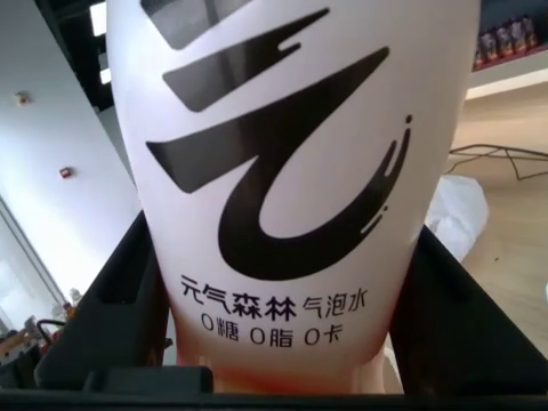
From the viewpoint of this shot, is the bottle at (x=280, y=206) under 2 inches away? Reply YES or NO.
NO
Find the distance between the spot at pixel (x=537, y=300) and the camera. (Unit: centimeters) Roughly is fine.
Roughly 41 centimeters from the viewpoint.
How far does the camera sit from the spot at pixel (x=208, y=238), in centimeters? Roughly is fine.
Roughly 7 centimeters from the viewpoint.
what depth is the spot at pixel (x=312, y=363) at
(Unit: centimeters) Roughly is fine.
I'd estimate 8 centimeters.
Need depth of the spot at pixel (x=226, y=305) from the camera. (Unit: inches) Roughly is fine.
3 inches, roughly.
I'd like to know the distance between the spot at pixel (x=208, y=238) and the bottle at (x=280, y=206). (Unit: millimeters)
I'd say 15 millimeters.
